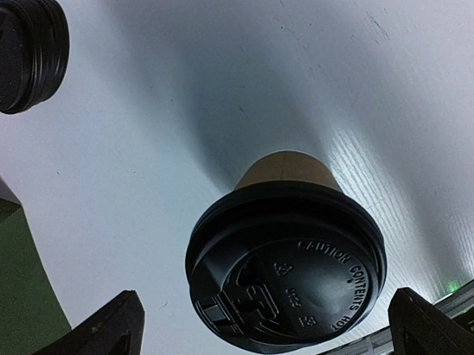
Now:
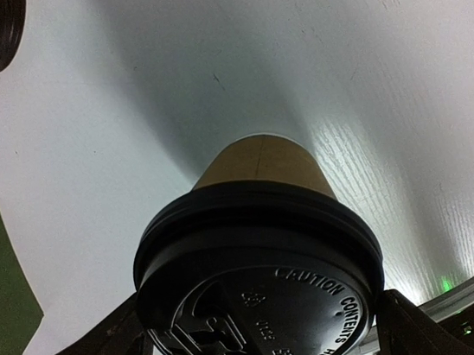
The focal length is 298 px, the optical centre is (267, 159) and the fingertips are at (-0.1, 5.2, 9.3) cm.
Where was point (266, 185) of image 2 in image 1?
[290, 183]
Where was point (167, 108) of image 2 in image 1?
[201, 134]
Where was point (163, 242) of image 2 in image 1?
[214, 232]
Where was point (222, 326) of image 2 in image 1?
[259, 295]
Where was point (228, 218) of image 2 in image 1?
[263, 211]
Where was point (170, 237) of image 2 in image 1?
[217, 227]
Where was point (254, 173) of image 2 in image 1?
[279, 177]
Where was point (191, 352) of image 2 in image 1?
[234, 321]
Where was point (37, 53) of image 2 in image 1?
[81, 83]
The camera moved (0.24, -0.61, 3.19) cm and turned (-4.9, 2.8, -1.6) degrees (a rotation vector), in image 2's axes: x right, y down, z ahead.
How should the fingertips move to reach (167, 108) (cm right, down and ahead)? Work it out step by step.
Same point in image 1: (201, 134)
Lens distortion: too large to triangulate
Depth by eye ~ 15.9 cm
Right of the camera ~ -5.6 cm
Down from the camera ~ -2.9 cm
From the fingertips = (right, down, depth) - fingertips = (-5.6, -2.9, 15.9) - (-0.1, 5.2, 9.3) = (-5.5, -8.1, 6.6) cm
Is that point where the fingertips would close? no
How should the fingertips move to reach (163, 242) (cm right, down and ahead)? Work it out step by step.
Same point in image 1: (214, 232)
Lens distortion: noticeable, but triangulation still works here
Corrected for the turn = (214, 232) rotated by (4.9, -2.8, 1.6) degrees = (198, 204)
Parallax in y = 204 - 242 = -38 px
Pixels from centre = 204 - 159 = 45 px
Depth = (focal length * move down - pixels from centre * move ahead) / parallax = (298 * (-0.61) - 45 * 3.19) / (-38) = (-181.78 - 143.55) / (-38) = -325.33 / (-38) = 8.6 cm
Right of the camera ~ -3.2 cm
Down from the camera ~ 2.6 cm
From the fingertips = (right, down, depth) - fingertips = (-3.2, 2.6, 8.6) - (-0.1, 5.2, 9.3) = (-3.1, -2.6, -0.7) cm
Is that point where the fingertips would close? no
